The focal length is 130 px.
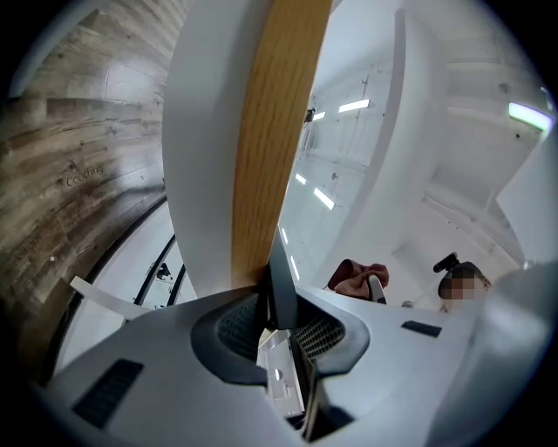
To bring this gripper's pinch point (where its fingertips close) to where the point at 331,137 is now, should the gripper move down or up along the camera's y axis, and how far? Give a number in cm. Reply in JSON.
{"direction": "up", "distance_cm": 309.9}

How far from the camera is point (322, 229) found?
4.53 m

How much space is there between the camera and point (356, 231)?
5.562ft

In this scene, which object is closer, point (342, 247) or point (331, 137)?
point (342, 247)

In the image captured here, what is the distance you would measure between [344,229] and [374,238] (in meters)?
0.63

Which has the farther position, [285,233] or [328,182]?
[285,233]

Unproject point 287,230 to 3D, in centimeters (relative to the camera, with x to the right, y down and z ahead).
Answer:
(52.2, 47.9, 706.8)

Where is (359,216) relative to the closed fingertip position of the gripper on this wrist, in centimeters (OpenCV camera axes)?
(105.9, -11.9, 145.3)

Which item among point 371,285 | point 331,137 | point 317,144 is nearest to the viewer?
point 371,285

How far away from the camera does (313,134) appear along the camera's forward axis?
5181 mm

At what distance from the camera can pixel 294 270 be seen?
563.9cm

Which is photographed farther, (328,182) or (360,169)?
(328,182)

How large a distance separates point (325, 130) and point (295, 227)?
14.961ft

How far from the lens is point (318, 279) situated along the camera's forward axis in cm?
225.3

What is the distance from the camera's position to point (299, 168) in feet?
19.47

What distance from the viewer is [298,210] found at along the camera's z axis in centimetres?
642.2

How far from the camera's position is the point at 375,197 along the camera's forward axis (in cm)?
144.2

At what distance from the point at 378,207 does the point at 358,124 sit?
2989mm

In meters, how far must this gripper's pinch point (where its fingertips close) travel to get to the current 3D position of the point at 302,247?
5.79

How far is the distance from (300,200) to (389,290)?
4950mm

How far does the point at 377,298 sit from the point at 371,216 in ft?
5.89

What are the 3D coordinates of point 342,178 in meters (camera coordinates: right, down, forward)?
(1.960, -1.319, 3.682)

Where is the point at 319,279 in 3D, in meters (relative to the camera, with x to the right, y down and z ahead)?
(0.759, 1.046, 2.226)

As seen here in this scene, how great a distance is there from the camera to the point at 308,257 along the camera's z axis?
16.967 ft

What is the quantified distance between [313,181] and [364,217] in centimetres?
412.0

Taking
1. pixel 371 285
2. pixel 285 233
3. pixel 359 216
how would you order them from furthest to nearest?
1. pixel 285 233
2. pixel 359 216
3. pixel 371 285
